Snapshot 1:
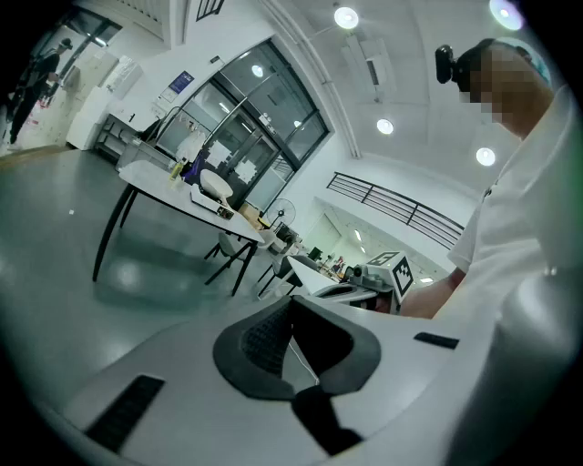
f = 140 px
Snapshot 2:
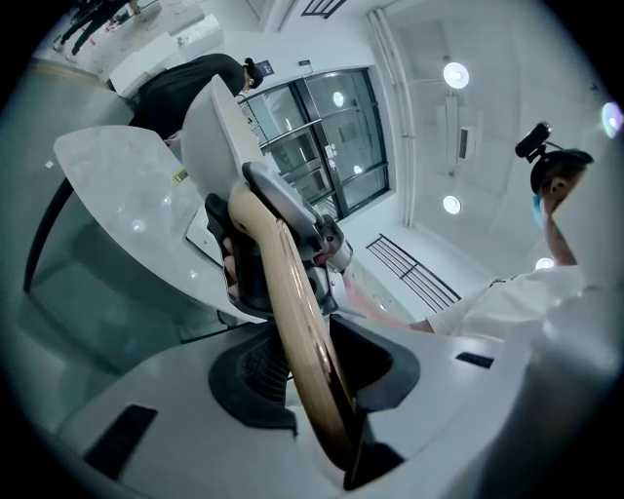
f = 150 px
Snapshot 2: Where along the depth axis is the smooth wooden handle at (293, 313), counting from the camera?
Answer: 8 cm.
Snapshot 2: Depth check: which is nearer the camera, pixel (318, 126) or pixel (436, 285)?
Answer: Pixel (318, 126).
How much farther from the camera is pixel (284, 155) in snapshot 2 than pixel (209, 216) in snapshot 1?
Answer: 184 cm.
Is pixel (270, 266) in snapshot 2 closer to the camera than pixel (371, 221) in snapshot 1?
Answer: Yep.
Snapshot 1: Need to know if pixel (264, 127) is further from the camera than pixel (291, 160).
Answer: Nope.
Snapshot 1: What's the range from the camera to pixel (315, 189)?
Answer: 474 cm.
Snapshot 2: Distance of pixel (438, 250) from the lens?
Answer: 356 cm.
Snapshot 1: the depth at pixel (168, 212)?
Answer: 176 cm.
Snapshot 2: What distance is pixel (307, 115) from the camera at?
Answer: 233 cm.
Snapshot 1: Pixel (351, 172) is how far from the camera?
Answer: 452 cm.
